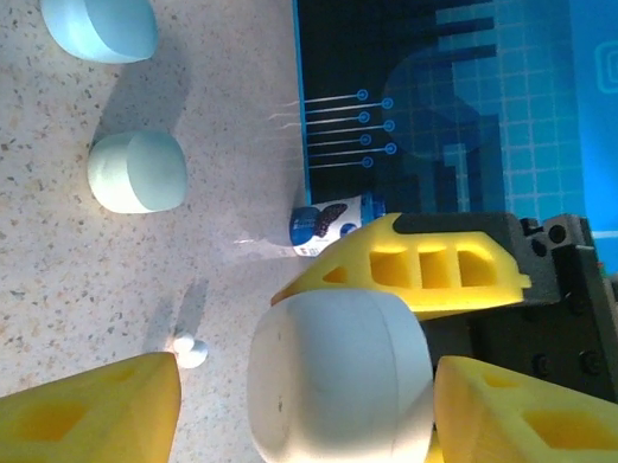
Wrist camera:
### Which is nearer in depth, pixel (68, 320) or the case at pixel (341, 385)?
The case at pixel (341, 385)

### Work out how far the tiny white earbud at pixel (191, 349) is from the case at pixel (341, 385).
0.219 m

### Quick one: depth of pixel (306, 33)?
0.757 m

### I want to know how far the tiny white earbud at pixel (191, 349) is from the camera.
0.281 m

